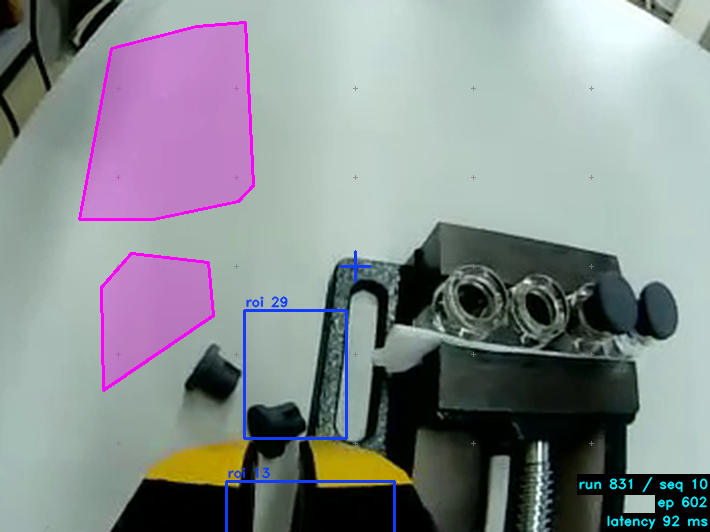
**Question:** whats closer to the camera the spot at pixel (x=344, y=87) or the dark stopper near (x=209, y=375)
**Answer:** dark stopper near (x=209, y=375)

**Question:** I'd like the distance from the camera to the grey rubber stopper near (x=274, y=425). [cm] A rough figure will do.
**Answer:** 13

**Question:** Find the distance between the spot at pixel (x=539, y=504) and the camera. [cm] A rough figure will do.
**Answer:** 10

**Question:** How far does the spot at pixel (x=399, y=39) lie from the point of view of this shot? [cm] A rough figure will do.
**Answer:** 26

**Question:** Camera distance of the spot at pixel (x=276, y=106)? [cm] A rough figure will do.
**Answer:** 21

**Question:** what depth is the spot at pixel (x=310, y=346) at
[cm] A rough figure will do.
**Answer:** 15

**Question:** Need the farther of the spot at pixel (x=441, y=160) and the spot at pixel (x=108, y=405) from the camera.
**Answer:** spot at pixel (x=441, y=160)

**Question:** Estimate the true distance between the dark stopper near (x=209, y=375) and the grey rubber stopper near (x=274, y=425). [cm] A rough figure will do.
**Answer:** 3

